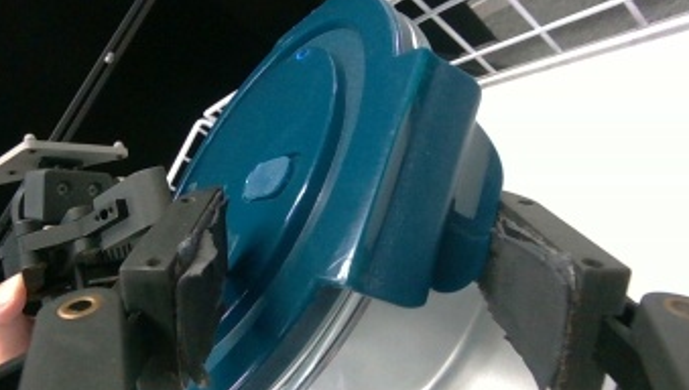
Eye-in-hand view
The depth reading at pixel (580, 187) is 0.318 m.
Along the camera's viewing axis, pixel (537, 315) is 0.080 m out.
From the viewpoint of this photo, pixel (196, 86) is 1.115 m away.
